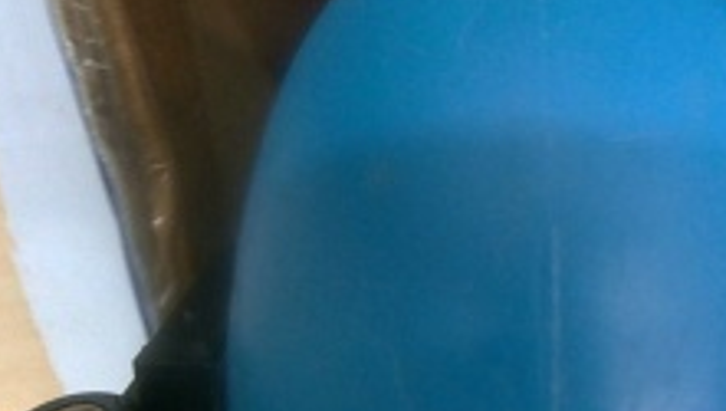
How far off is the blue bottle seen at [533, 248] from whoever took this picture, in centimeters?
6.2 centimeters
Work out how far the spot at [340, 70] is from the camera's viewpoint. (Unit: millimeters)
74 millimeters
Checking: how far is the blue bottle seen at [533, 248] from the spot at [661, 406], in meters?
0.018 meters
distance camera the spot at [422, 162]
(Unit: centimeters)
6.6 centimeters
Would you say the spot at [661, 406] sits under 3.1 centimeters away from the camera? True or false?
False
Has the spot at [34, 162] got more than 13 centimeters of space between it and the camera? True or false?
True
